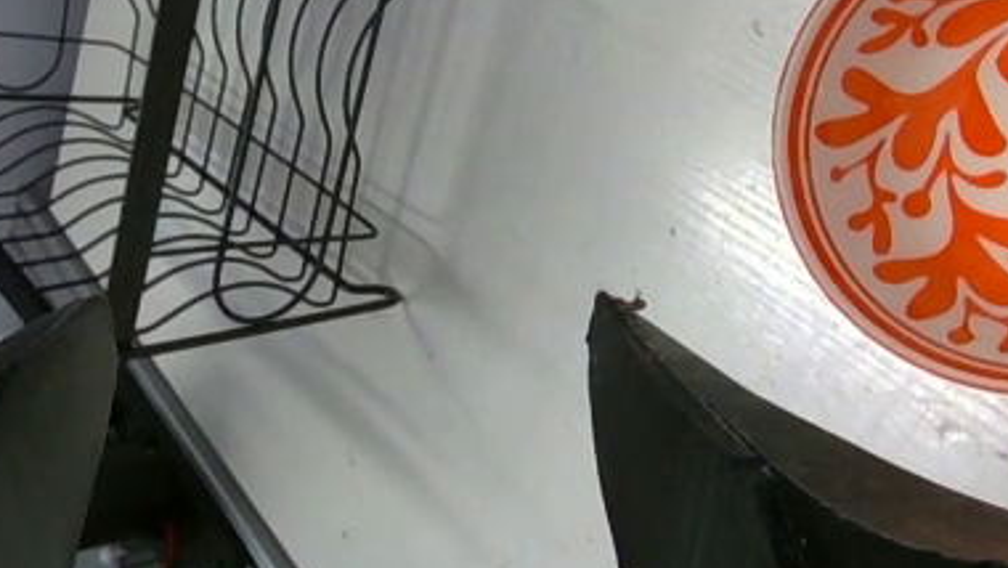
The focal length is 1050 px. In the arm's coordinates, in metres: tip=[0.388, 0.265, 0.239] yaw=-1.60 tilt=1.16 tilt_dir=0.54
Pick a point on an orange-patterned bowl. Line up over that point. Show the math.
Orange-patterned bowl: pixel (996, 94)
Going straight down, the gripper lands at: (946, 268)
Gap right in the image: about 0.008 m
Gap up in the image: about 0.045 m
Image right, in the arm's axes = (cos(yaw), sin(yaw)) = (cos(-1.60), sin(-1.60)) = (-0.029, -1.000)
Image up, in the arm's axes = (-sin(yaw), cos(yaw)) = (1.000, -0.029)
Move = gap right * image right + gap up * image up = 0.008 * (-0.029, -1.000) + 0.045 * (1.000, -0.029) = (0.045, -0.009) m
Goal = tip + move = (0.388, 0.265) + (0.045, -0.009) = (0.433, 0.256) m
Distance to move = sqrt(0.045^2 + (-0.009)^2) = 0.046 m
Lined up already (within 0.02 m)? 0.046 >= 0.02, so no
